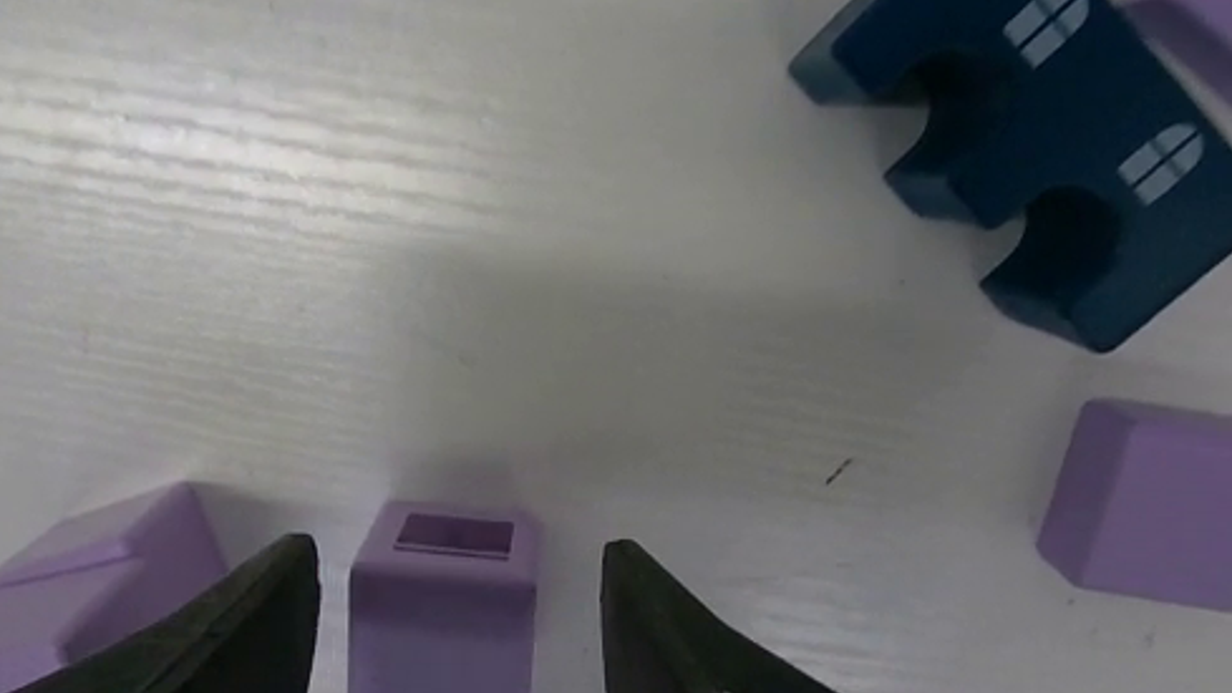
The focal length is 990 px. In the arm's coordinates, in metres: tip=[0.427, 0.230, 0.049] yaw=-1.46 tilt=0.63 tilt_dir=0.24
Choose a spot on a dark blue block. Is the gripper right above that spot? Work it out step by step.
Dark blue block: pixel (1061, 127)
Spot straight below the gripper: (464, 535)
Offset right in the image ≈ 0.080 m
Offset up in the image ≈ 0.062 m
Image right, in the arm's axes = (cos(yaw), sin(yaw)) = (cos(-1.46), sin(-1.46)) = (0.111, -0.994)
Image up, in the arm's axes = (-sin(yaw), cos(yaw)) = (0.994, 0.111)
Move = offset right × image right + offset up × image up = 0.080 × (0.111, -0.994) + 0.062 × (0.994, 0.111) = (0.071, -0.073) m
Target = tip + move = (0.427, 0.230) + (0.071, -0.073) = (0.498, 0.157) m
Distance to move = √(0.071² + (-0.073)²) = 0.102 m
Lined up (within 0.02 m)? 0.102 ≥ 0.02, so no
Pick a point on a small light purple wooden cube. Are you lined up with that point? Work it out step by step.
Small light purple wooden cube: pixel (447, 578)
Spot straight below the gripper: (464, 535)
Offset right in the image ≈ -0.001 m
Offset up in the image ≈ -0.004 m
Image right, in the arm's axes = (cos(yaw), sin(yaw)) = (cos(-1.46), sin(-1.46)) = (0.111, -0.994)
Image up, in the arm's axes = (-sin(yaw), cos(yaw)) = (0.994, 0.111)
Move = offset right × image right + offset up × image up = -0.001 × (0.111, -0.994) + (-0.004) × (0.994, 0.111) = (-0.004, 0.001) m
Target = tip + move = (0.427, 0.230) + (-0.004, 0.001) = (0.423, 0.231) m
Distance to move = √((-0.004)² + 0.001²) = 0.004 m
Lined up (within 0.02 m)? 0.004 < 0.02, so yes
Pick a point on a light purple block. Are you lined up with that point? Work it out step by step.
Light purple block: pixel (114, 568)
Spot straight below the gripper: (464, 535)
Offset right in the image ≈ -0.054 m
Offset up in the image ≈ -0.004 m
Image right, in the arm's axes = (cos(yaw), sin(yaw)) = (cos(-1.46), sin(-1.46)) = (0.111, -0.994)
Image up, in the arm's axes = (-sin(yaw), cos(yaw)) = (0.994, 0.111)
Move = offset right × image right + offset up × image up = -0.054 × (0.111, -0.994) + (-0.004) × (0.994, 0.111) = (-0.010, 0.053) m
Target = tip + move = (0.427, 0.230) + (-0.010, 0.053) = (0.417, 0.283) m
Distance to move = √((-0.010)² + 0.053²) = 0.054 m
Lined up (within 0.02 m)? 0.054 ≥ 0.02, so no
